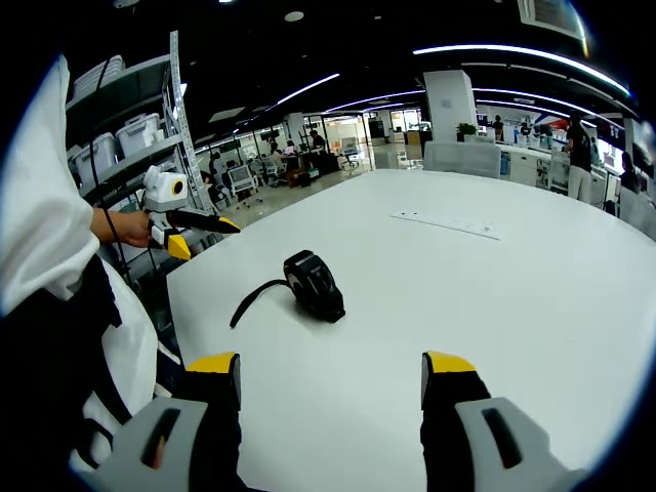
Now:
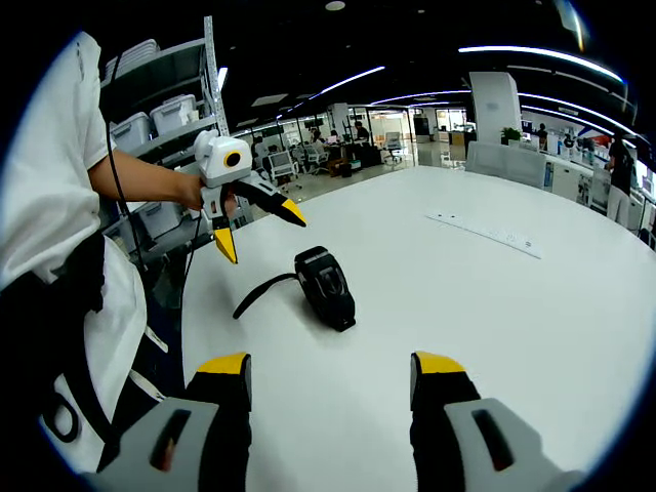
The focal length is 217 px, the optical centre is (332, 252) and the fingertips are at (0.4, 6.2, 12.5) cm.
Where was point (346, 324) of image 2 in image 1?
[338, 314]
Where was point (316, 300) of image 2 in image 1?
[307, 299]
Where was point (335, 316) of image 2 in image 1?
[327, 309]
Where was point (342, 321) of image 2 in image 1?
[335, 311]
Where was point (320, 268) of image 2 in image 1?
[310, 267]
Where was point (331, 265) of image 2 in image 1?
[319, 265]
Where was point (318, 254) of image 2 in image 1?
[306, 257]
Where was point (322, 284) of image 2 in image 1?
[314, 281]
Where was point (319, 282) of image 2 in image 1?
[311, 280]
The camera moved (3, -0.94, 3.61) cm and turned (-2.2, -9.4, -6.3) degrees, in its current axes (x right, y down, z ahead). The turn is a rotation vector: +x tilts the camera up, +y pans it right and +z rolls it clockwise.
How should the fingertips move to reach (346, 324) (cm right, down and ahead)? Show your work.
Same point in image 1: (338, 314)
Lens distortion: small
Without the rotation = (338, 314) rotated by (2.2, 9.4, 6.3) degrees = (367, 308)
Shift in x = 367 - 346 = 21 px
Pixels from centre = 367 - 332 = 35 px
Depth = (focal length · move right - pixels from centre · move ahead) / shift = (217 · 3 - 35 · 3.61) / 21 = (651 - 126.35) / 21 = 524.65 / 21 = 25.0 cm
Right of the camera ≈ 1.7 cm
Down from the camera ≈ 8.6 cm
Offset = (right, down, depth) - fingertips = (1.7, 8.6, 25.0) - (0.4, 6.2, 12.5) = (1.3, 2.4, 12.5) cm
Would closing now pinch that exact spot? no
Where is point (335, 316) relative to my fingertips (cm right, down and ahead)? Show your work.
Same point in image 1: (327, 309)
Lens distortion: small
Without the rotation = (327, 309) rotated by (2.2, 9.4, 6.3) degrees = (357, 302)
Shift in x = 357 - 335 = 22 px
Pixels from centre = 357 - 332 = 25 px
Depth = (focal length · move right - pixels from centre · move ahead) / shift = (217 · 3 - 25 · 3.61) / 22 = (651 - 90.25) / 22 = 560.75 / 22 = 25.5 cm
Right of the camera ≈ 0.4 cm
Down from the camera ≈ 7.7 cm
Offset = (right, down, depth) - fingertips = (0.4, 7.7, 25.5) - (0.4, 6.2, 12.5) = (0.0, 1.5, 13.0) cm
Would closing now pinch that exact spot? no
